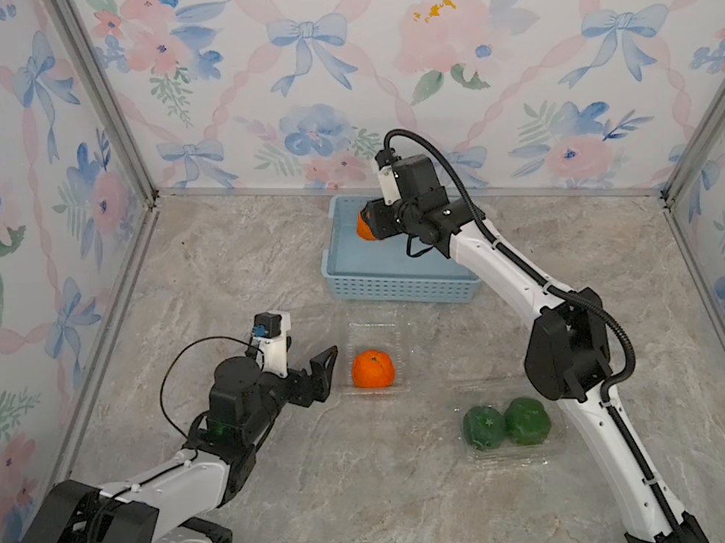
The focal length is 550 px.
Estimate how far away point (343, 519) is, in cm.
81.2
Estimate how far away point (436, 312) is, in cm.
103.7
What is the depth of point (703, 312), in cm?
104.5
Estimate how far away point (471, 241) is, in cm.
75.6
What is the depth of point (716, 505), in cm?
82.8
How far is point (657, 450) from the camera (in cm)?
87.2
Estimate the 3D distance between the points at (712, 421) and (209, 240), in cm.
98.6
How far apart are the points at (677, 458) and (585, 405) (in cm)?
32.7
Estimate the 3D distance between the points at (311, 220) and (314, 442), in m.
0.48
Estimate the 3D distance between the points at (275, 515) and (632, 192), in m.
1.01
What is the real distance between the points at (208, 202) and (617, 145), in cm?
89.8
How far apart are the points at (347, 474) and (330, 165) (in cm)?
64.7
